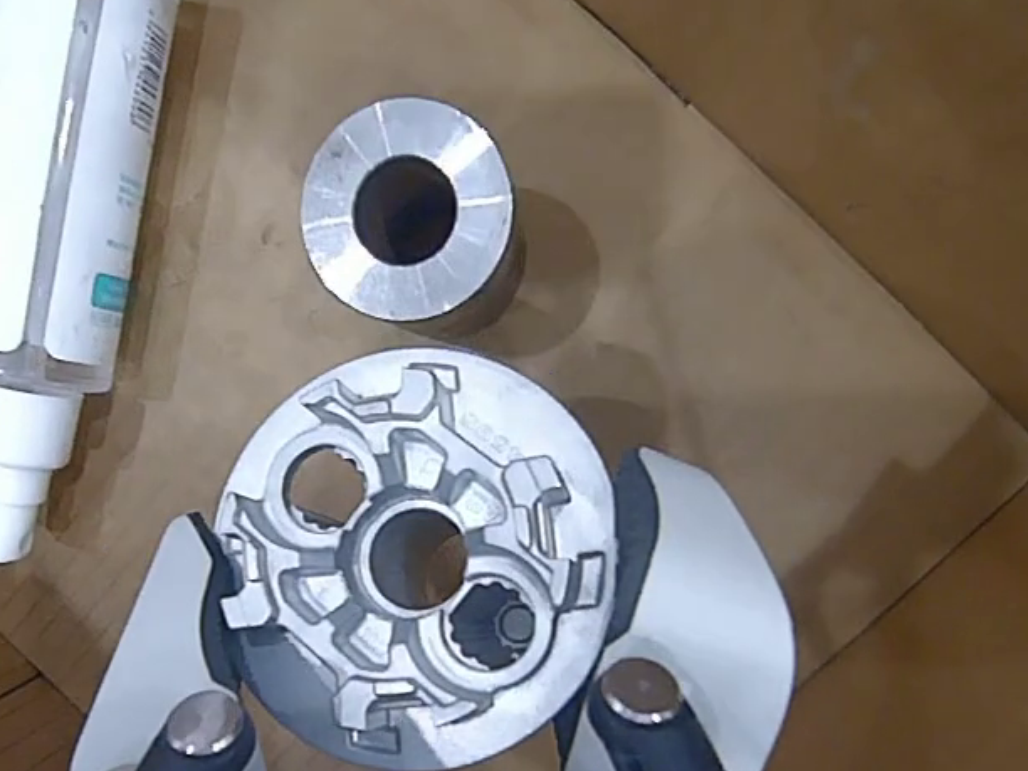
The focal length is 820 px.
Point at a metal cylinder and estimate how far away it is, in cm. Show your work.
Position in the image: (382, 225)
Edges: (411, 98), (411, 326)
Size in the image = 326 - 98 = 228 px
Real size ≈ 4.1 cm
Distance = focal length · real size / size in the image = 820 · 4.1 / 228 = 14.7 cm
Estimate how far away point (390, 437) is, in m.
0.112
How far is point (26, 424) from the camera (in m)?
0.181
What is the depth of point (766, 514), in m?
0.191
